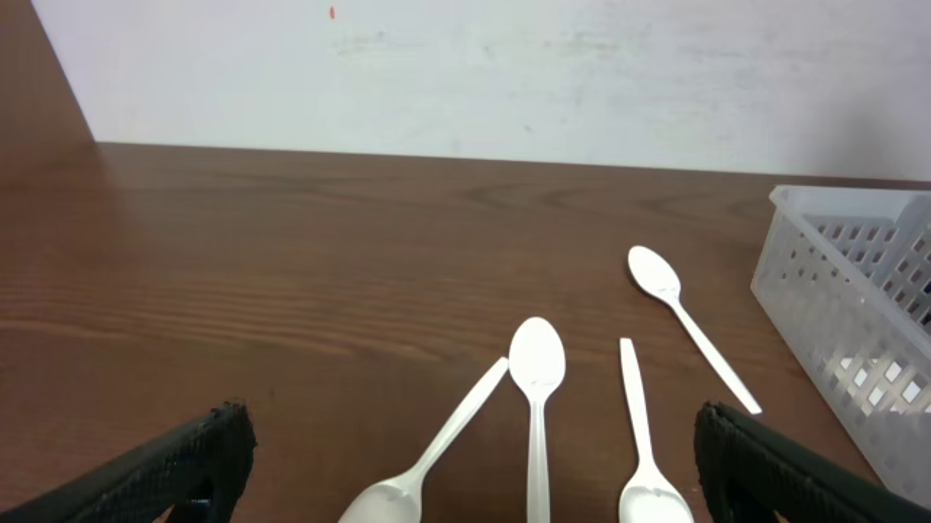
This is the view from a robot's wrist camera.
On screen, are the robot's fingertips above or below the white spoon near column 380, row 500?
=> above
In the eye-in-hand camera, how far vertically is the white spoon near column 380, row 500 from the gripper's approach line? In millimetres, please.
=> down by 138
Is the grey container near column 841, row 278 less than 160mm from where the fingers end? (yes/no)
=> no
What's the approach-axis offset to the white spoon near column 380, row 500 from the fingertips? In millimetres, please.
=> 88
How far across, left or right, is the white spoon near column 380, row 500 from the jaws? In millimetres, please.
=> left by 44
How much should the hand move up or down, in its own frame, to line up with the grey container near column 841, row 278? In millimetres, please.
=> down by 59
